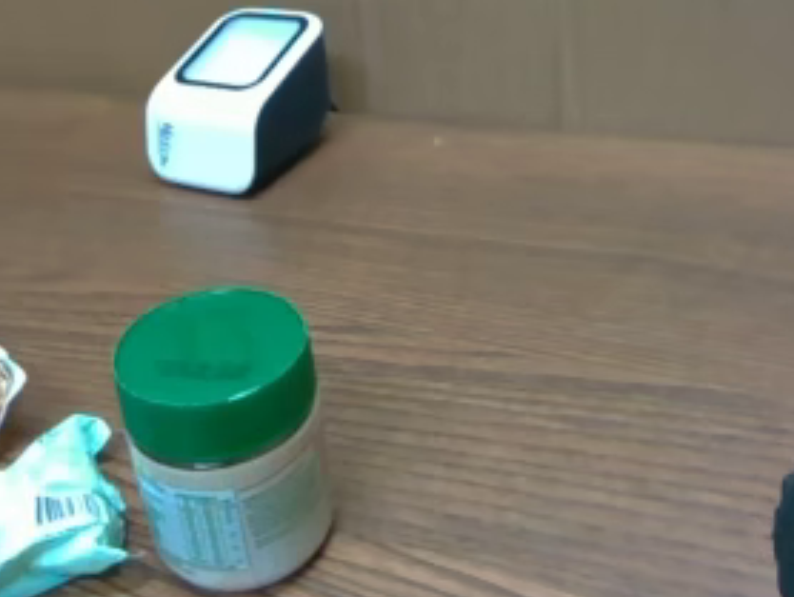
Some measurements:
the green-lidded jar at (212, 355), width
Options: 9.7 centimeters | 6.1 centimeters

6.1 centimeters

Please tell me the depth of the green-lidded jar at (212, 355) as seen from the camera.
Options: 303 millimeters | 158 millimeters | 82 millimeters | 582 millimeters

303 millimeters

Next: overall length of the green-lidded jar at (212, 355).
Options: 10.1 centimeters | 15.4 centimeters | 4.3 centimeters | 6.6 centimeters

10.1 centimeters

